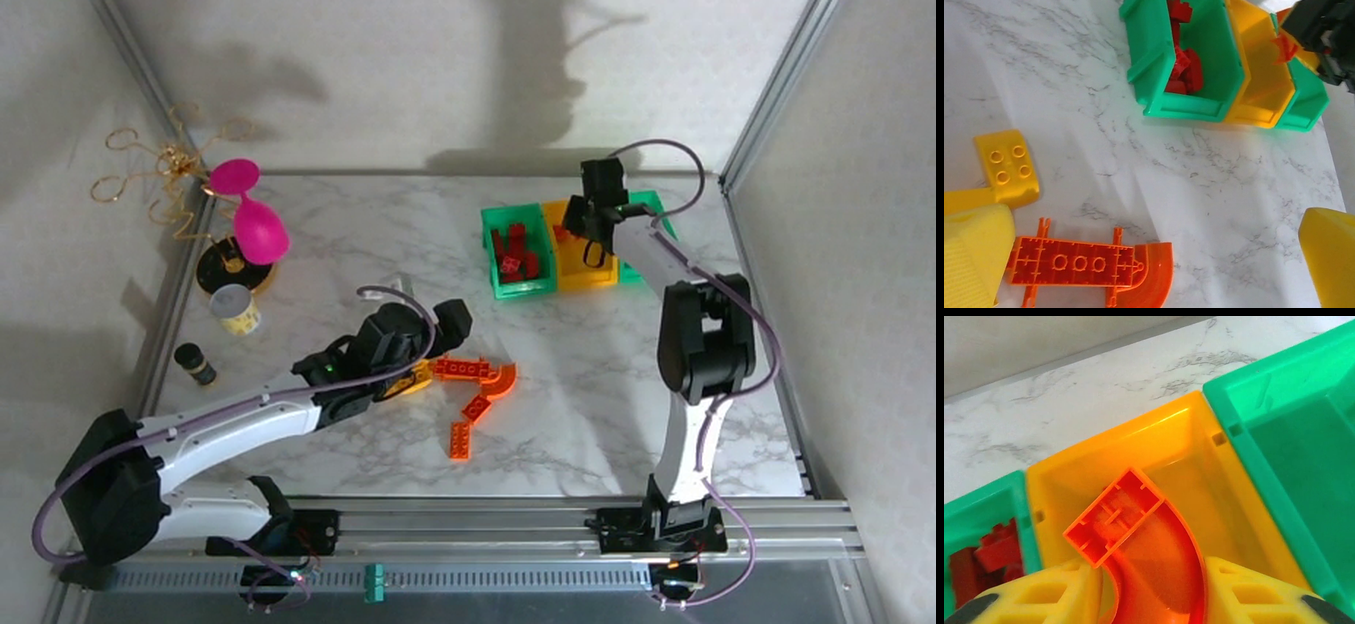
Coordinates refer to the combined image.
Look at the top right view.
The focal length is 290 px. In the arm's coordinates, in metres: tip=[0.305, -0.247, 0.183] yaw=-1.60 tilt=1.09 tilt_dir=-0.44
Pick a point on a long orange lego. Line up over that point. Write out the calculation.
Long orange lego: pixel (1074, 260)
Spot straight below the gripper: (1030, 240)
Error right in the picture ~ 0.034 m
Error up in the picture ~ -0.013 m
Picture right, in the arm's axes = (cos(yaw), sin(yaw)) = (cos(-1.60), sin(-1.60)) = (-0.029, -1.000)
Picture up, in the arm's axes = (-sin(yaw), cos(yaw)) = (1.000, -0.029)
Move = error right * picture right + error up * picture up = 0.034 * (-0.029, -1.000) + (-0.013) * (1.000, -0.029) = (-0.014, -0.034) m
Goal = tip + move = (0.305, -0.247) + (-0.014, -0.034) = (0.291, -0.281) m
Distance to move = sqrt((-0.014)**2 + (-0.034)**2) = 0.037 m
Already lined up (within 0.02 m)? 0.037 >= 0.02, so no
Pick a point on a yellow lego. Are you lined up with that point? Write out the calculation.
Yellow lego: pixel (1007, 166)
Spot straight below the gripper: (1030, 240)
Error right in the picture ~ -0.027 m
Error up in the picture ~ 0.051 m
Picture right, in the arm's axes = (cos(yaw), sin(yaw)) = (cos(-1.60), sin(-1.60)) = (-0.029, -1.000)
Picture up, in the arm's axes = (-sin(yaw), cos(yaw)) = (1.000, -0.029)
Move = error right * picture right + error up * picture up = -0.027 * (-0.029, -1.000) + 0.051 * (1.000, -0.029) = (0.052, 0.026) m
Goal = tip + move = (0.305, -0.247) + (0.052, 0.026) = (0.357, -0.221) m
Distance to move = sqrt(0.052**2 + 0.026**2) = 0.058 m
Lined up (within 0.02 m)? 0.058 >= 0.02, so no
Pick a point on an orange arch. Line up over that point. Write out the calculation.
Orange arch: pixel (1156, 279)
Spot straight below the gripper: (1030, 240)
Error right in the picture ~ 0.118 m
Error up in the picture ~ -0.027 m
Picture right, in the arm's axes = (cos(yaw), sin(yaw)) = (cos(-1.60), sin(-1.60)) = (-0.029, -1.000)
Picture up, in the arm's axes = (-sin(yaw), cos(yaw)) = (1.000, -0.029)
Move = error right * picture right + error up * picture up = 0.118 * (-0.029, -1.000) + (-0.027) * (1.000, -0.029) = (-0.030, -0.117) m
Goal = tip + move = (0.305, -0.247) + (-0.030, -0.117) = (0.275, -0.364) m
Distance to move = sqrt((-0.030)**2 + (-0.117)**2) = 0.121 m
Already lined up (within 0.02 m)? 0.121 >= 0.02, so no
